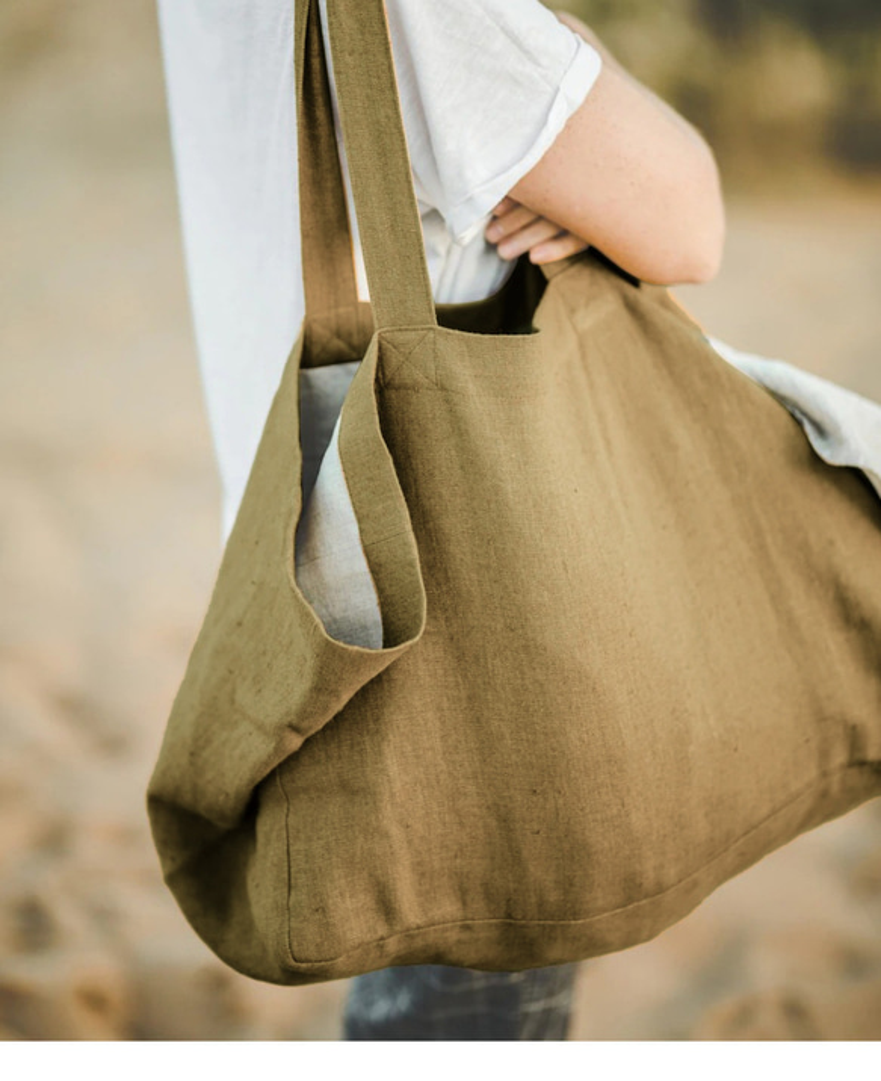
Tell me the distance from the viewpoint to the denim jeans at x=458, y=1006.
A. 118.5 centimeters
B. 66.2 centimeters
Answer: A
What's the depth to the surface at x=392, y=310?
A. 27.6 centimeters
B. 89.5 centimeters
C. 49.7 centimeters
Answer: B
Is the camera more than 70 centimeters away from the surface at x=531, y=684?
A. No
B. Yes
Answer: B
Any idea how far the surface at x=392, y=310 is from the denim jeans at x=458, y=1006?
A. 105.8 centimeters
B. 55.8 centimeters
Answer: B
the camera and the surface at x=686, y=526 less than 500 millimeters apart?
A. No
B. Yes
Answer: A
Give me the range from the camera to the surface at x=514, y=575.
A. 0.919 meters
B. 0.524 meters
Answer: A
